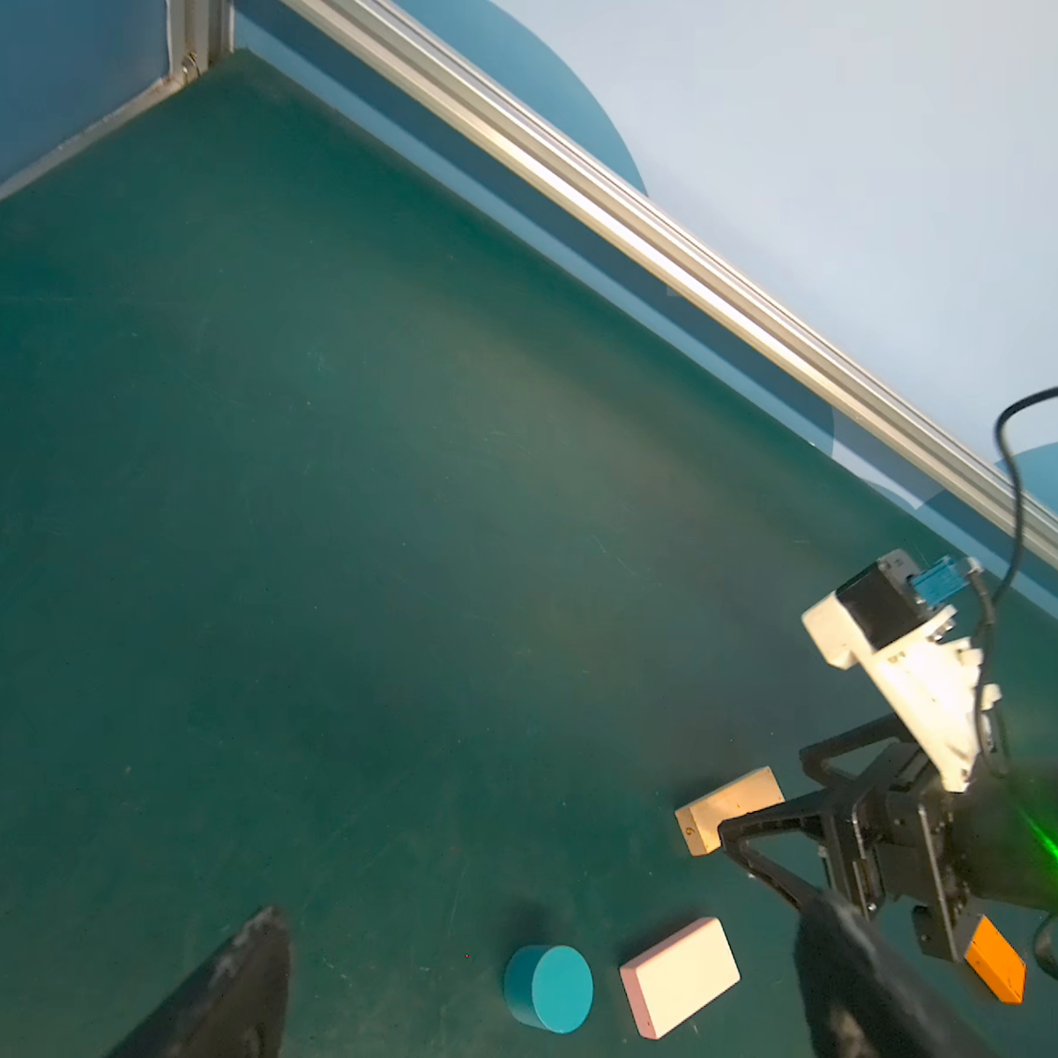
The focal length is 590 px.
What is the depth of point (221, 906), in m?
0.233
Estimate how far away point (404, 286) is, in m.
0.420
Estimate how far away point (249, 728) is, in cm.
26.3
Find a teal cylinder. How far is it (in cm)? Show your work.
Pixel: (547, 989)
Opposite edges: (502, 989), (593, 989)
Size in pixels = 593 − 502 = 91 px
Real size ≈ 4.0 cm
Depth = focal length × real size ÷ size in pixels = 590 × 4.0 ÷ 91 = 25.9 cm
